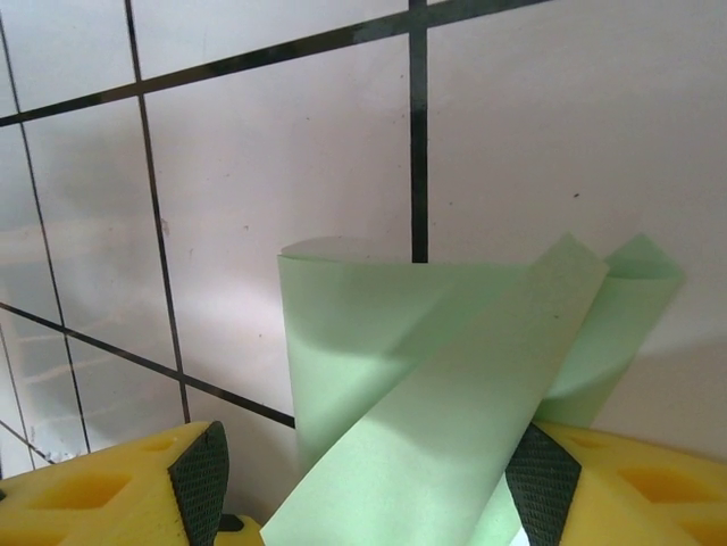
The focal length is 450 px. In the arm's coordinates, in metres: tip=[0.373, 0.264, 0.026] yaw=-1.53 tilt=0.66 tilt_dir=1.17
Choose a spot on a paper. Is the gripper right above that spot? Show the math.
Paper: at (425, 366)
Going straight down, the gripper lands at: (391, 428)
Gap right in the image ≈ 0.008 m
Gap up in the image ≈ 0.016 m
Image right, in the arm's axes = (cos(yaw), sin(yaw)) = (cos(-1.53), sin(-1.53)) = (0.041, -0.999)
Image up, in the arm's axes = (-sin(yaw), cos(yaw)) = (0.999, 0.041)
Move = gap right * image right + gap up * image up = 0.008 * (0.041, -0.999) + 0.016 * (0.999, 0.041) = (0.016, -0.007) m
Target = tip + move = (0.373, 0.264) + (0.016, -0.007) = (0.389, 0.257) m
Distance to move = sqrt(0.016^2 + (-0.007)^2) = 0.017 m
Lined up (within 0.02 m)? 0.017 < 0.02, so yes
